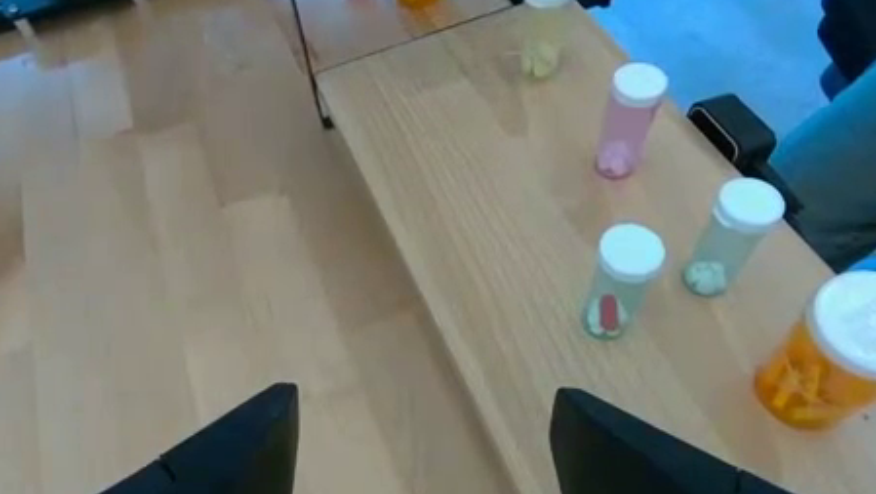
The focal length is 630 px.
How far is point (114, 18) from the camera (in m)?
0.588
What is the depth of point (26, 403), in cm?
38.3
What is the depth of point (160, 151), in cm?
48.4
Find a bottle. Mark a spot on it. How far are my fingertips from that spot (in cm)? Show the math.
Where the fingertips would meet: pixel (429, 419), depth ≈ 11.0 cm
Bottle: pixel (748, 211), depth ≈ 26.9 cm
Ahead = object depth - fingertip depth = 26.9 - 11.0 = 15.9 cm
Right of the fingertips ≈ 15.2 cm
Down from the fingertips ≈ -6.1 cm
Distance = sqrt(ahead^2 + right^2 + down^2) = sqrt(15.9^2 + 15.2^2 + (-6.1)^2) = 22.8 cm
